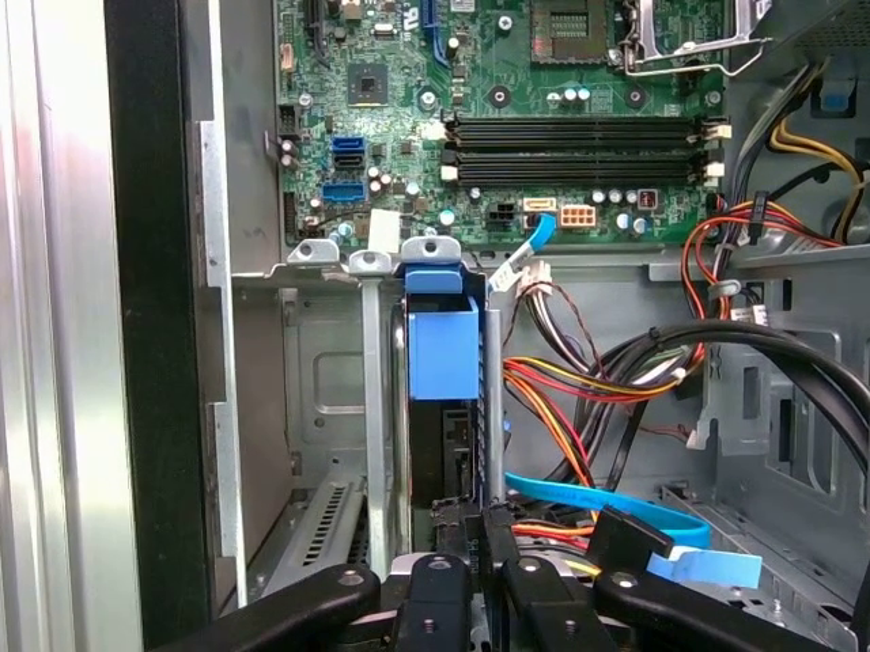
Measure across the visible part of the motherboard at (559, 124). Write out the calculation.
Actual size ~ 23.5 cm
Endpoints: (279, 124), (721, 124)
Apparent size = 721 - 279 = 442 px
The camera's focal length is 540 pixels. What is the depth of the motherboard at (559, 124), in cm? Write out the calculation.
Depth = focal length * actual size / apparent size = 540 * 23.5 / 442 = 28.7 cm
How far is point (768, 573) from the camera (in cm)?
21.6
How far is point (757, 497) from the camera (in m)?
0.280
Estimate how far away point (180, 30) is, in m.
0.138
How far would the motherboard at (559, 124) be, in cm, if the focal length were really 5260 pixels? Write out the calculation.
Depth = focal length * actual size / apparent size = 5260 * 23.5 / 442 = 279.7 cm
